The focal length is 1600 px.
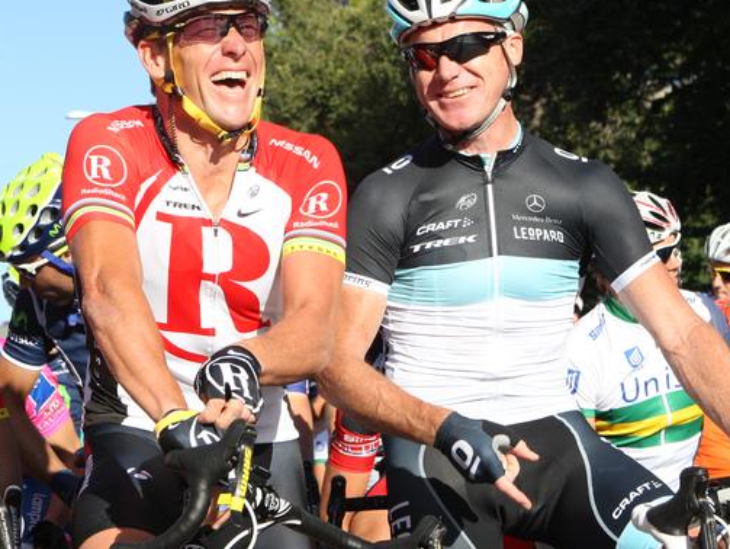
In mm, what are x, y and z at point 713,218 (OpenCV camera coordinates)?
(5624, -902, 25712)

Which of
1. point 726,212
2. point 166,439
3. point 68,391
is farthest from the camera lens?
point 726,212

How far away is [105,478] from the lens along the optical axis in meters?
4.77

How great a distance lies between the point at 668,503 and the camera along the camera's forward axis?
4.58 m

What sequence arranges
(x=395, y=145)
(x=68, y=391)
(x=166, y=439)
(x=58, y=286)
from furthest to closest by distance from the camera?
1. (x=395, y=145)
2. (x=68, y=391)
3. (x=58, y=286)
4. (x=166, y=439)

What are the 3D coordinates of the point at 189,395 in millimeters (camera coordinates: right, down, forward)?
(-559, 386, 5097)

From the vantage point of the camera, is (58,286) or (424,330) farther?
(58,286)

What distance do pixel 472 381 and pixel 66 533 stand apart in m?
3.23

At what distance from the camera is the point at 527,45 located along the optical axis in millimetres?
26938

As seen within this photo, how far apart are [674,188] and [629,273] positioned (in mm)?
20528

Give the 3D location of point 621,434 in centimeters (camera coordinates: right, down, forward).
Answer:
(129, 81, 803)

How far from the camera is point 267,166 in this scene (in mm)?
5288

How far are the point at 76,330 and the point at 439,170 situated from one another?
309 cm

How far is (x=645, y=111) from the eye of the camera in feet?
90.4

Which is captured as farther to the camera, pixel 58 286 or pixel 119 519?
pixel 58 286

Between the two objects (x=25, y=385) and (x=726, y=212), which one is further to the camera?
(x=726, y=212)

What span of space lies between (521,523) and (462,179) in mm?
1230

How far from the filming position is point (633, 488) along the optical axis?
5157 mm

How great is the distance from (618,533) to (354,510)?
2305 mm

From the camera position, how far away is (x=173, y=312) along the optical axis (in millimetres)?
5118

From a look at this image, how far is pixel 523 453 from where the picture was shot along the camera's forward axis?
478 centimetres

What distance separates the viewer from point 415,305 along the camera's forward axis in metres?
5.61

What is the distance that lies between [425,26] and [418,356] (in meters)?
1.20
